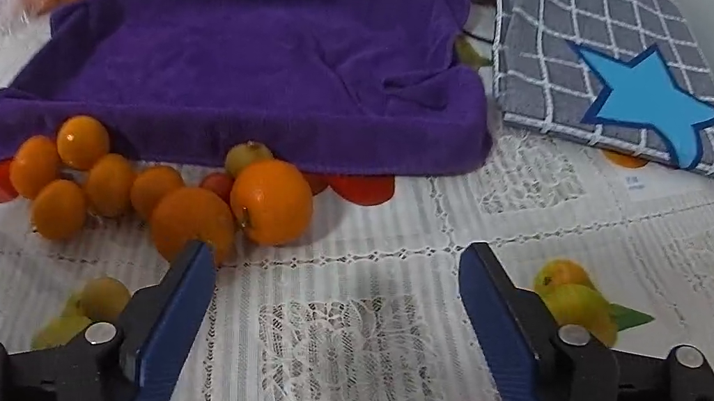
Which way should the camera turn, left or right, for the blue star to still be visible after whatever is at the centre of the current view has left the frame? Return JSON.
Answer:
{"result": "right"}
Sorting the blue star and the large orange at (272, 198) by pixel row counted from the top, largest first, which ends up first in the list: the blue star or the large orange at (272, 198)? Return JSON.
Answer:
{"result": "the large orange"}
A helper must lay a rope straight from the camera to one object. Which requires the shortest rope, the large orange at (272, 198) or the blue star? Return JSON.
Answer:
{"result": "the large orange"}
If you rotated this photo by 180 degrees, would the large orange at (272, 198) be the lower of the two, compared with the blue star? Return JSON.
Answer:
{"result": "no"}
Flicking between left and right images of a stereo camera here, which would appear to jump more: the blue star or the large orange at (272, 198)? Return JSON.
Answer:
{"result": "the large orange"}
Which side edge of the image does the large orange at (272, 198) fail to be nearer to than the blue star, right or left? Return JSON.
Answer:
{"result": "right"}
